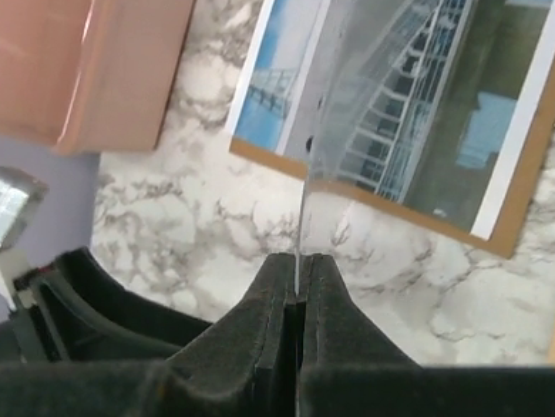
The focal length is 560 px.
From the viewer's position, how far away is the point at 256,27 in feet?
1.82

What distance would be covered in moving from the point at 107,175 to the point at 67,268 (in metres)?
0.39

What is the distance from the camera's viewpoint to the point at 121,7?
0.56m

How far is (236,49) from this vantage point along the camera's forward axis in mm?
581

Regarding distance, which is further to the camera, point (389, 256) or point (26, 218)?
point (389, 256)

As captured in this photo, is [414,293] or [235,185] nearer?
[414,293]

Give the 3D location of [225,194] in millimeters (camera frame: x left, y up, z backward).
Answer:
(52, 15, -579)

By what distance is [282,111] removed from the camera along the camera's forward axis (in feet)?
1.72

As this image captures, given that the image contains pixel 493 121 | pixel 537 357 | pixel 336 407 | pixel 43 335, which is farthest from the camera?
pixel 493 121

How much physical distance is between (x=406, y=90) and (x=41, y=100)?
349 mm

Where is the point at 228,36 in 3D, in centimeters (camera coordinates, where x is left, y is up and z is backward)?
(5.1, 18.2, -59.2)

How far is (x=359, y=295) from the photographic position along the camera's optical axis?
0.46 metres

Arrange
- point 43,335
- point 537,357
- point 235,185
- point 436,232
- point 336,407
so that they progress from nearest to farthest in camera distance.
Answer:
1. point 336,407
2. point 43,335
3. point 537,357
4. point 436,232
5. point 235,185

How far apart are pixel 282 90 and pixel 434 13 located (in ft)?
0.53

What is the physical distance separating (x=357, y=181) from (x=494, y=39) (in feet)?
0.50

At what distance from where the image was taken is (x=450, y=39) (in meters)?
0.41

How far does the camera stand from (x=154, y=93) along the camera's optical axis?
0.63 metres

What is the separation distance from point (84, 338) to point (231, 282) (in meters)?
0.28

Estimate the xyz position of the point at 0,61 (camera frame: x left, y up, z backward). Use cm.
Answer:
(24.9, 13.3, -52.1)

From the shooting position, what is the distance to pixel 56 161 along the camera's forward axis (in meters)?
0.78

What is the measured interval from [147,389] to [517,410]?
0.072ft

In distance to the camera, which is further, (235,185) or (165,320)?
(235,185)

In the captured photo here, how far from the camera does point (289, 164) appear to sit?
514 millimetres
